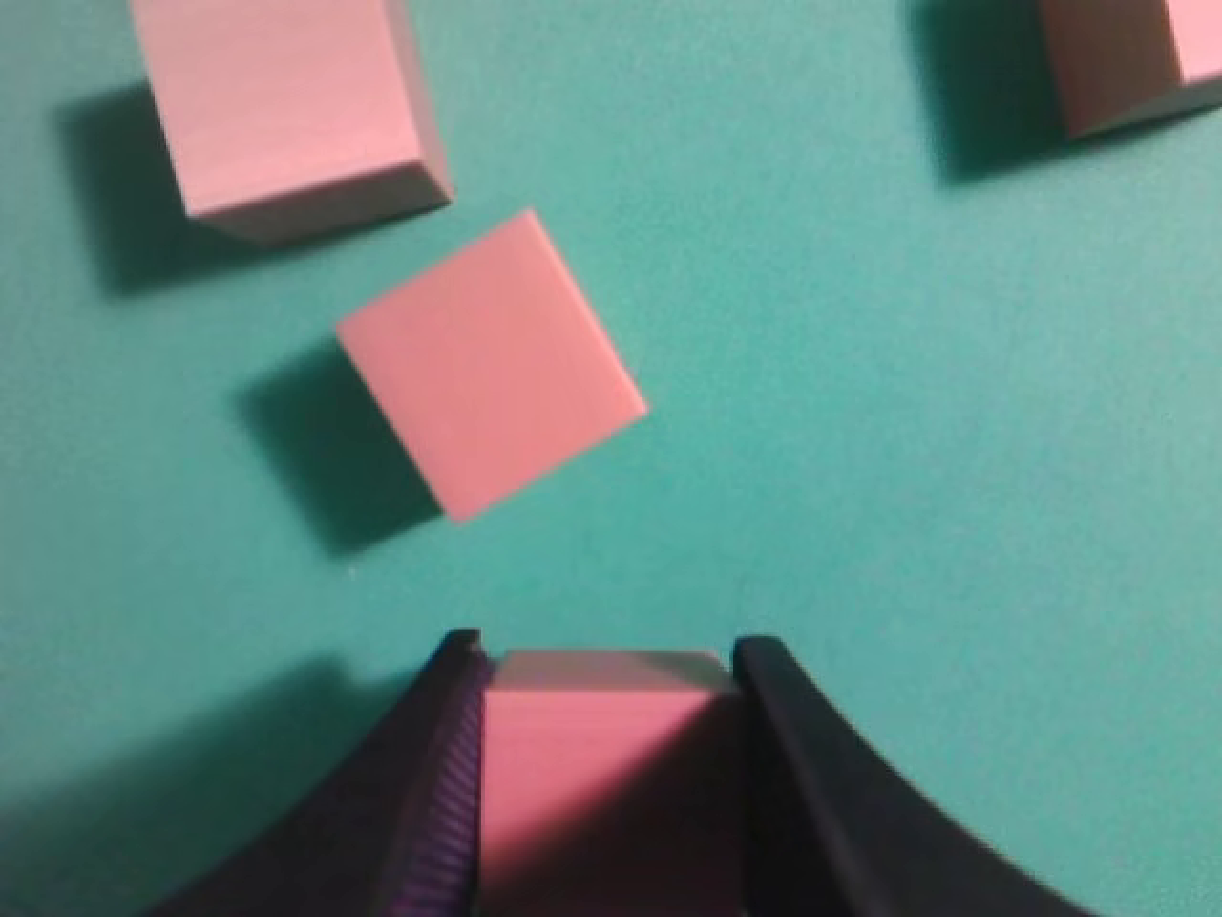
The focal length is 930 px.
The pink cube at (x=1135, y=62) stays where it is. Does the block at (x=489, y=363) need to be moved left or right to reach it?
right

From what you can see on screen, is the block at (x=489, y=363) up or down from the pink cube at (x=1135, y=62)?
down

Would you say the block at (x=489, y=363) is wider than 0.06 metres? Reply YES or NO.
NO

